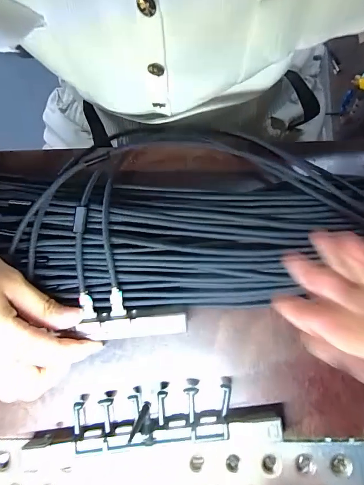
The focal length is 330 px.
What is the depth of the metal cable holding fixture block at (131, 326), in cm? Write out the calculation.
Edge pixels: (75, 331), (187, 319)
Real size ≈ 8.2 cm
Apparent size = sqrt((187 - 75)^2 + (331 - 319)^2) = 113 px
Distance = focal length * real size / apparent size = 330 * 8.2 / 113 = 23.9 cm
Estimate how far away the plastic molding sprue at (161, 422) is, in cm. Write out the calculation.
Edge pixels: (74, 422), (228, 407)
Real size ≈ 11.1 cm
Apparent size = sqrt((228 - 74)^2 + (422 - 407)^2) = 155 px
Distance = focal length * real size / apparent size = 330 * 11.1 / 155 = 23.6 cm
